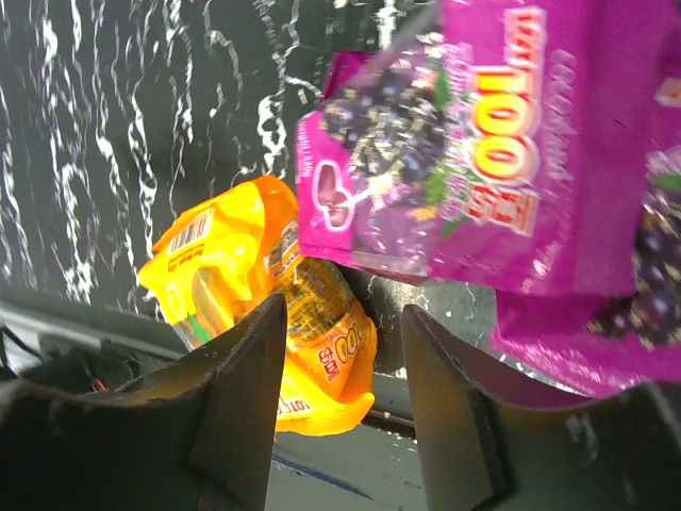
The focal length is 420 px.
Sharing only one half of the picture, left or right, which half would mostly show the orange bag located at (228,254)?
left

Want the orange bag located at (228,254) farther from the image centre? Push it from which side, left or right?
right

